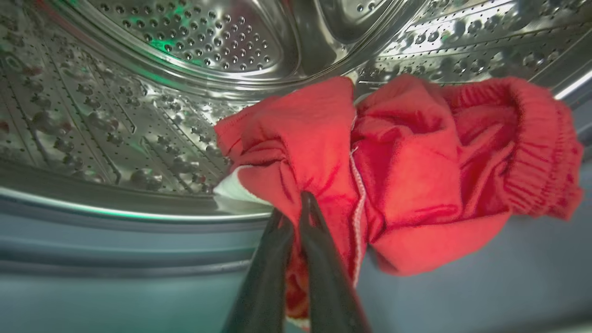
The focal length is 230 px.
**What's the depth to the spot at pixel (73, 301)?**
Roughly 10.1 cm

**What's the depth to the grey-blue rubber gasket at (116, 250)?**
Roughly 12.5 cm

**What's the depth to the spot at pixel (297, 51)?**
Roughly 32.8 cm

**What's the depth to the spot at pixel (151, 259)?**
Roughly 12.9 cm

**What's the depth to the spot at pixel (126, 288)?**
Roughly 11.4 cm

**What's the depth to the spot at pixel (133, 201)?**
Roughly 14.7 cm

